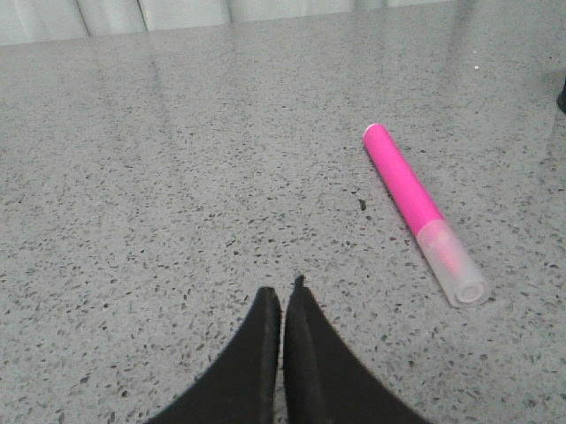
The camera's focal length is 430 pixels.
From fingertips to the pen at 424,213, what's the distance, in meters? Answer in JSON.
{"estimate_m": 0.102}
